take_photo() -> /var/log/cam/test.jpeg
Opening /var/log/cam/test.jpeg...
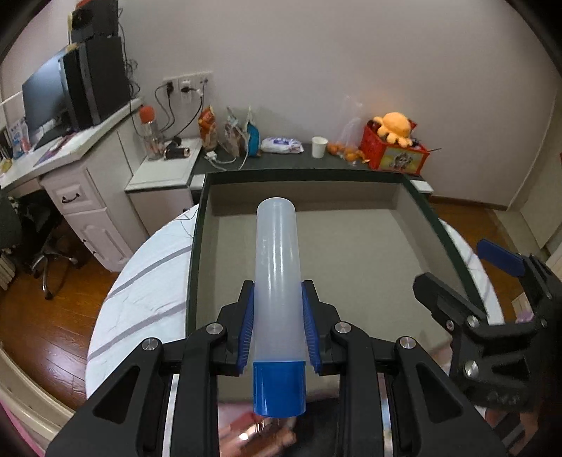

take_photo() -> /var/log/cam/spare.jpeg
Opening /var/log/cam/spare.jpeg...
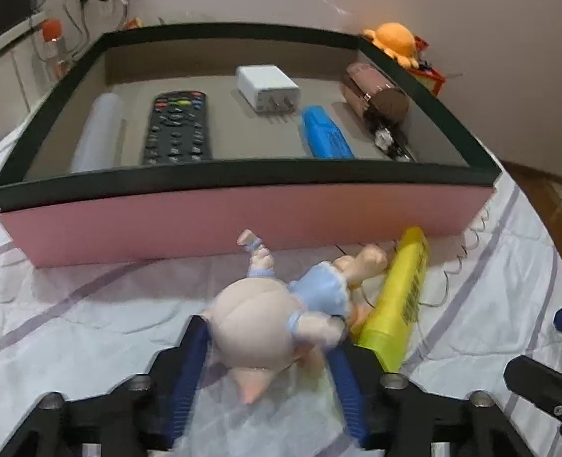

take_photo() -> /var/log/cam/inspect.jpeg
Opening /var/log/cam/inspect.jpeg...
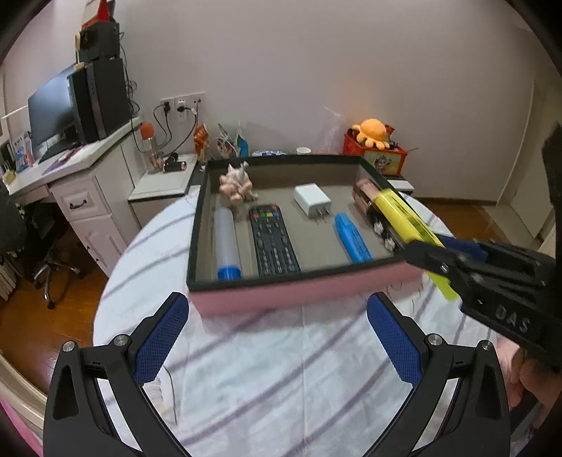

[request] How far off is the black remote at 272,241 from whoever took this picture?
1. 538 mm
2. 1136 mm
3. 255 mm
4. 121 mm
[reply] 3. 255 mm
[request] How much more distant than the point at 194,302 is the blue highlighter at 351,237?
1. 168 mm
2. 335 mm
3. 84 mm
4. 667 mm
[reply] 3. 84 mm
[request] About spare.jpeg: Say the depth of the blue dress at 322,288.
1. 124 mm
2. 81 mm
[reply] 1. 124 mm
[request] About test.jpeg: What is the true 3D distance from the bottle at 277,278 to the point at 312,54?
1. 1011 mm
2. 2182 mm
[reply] 1. 1011 mm
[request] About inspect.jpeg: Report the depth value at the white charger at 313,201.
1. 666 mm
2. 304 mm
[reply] 2. 304 mm
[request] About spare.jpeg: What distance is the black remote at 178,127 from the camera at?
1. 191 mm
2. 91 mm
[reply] 1. 191 mm
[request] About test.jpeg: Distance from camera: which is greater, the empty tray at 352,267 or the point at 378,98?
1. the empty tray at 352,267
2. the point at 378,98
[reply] 2. the point at 378,98
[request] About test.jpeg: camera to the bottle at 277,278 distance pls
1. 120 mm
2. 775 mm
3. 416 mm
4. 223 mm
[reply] 1. 120 mm
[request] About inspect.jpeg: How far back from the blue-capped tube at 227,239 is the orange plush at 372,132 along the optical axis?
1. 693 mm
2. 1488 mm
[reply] 1. 693 mm
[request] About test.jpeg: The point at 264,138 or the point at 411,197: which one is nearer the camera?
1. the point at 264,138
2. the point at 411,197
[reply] 2. the point at 411,197
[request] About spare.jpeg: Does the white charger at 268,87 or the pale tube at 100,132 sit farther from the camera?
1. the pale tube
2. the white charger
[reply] 2. the white charger
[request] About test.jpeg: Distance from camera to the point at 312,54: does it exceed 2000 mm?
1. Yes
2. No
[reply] 2. No
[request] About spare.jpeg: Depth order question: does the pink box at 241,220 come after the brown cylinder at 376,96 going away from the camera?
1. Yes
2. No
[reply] 2. No
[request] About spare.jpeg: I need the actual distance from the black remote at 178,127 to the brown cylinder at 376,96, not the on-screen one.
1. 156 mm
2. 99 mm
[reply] 1. 156 mm
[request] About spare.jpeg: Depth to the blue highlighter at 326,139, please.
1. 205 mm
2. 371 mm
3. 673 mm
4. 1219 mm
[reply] 1. 205 mm
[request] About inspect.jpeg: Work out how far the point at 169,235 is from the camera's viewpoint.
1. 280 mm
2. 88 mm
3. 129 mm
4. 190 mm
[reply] 1. 280 mm
